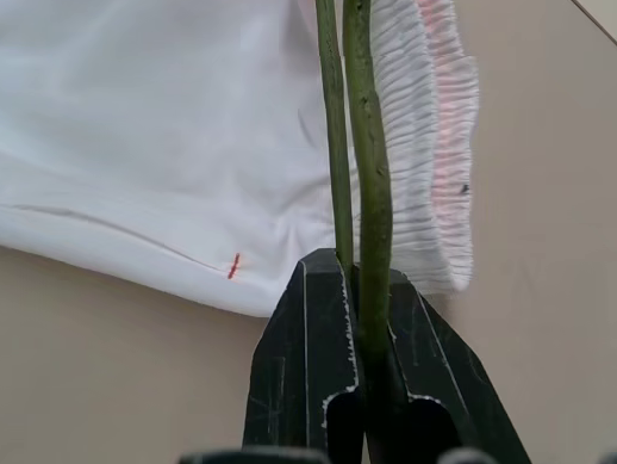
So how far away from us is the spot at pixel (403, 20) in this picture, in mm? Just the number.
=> 106
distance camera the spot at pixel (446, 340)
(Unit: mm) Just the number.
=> 65
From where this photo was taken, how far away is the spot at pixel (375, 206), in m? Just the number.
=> 0.066
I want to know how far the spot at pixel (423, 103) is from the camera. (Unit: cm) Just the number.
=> 10.5
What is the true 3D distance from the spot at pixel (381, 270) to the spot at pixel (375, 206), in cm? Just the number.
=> 0.9
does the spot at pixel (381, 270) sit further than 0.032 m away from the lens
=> Yep.
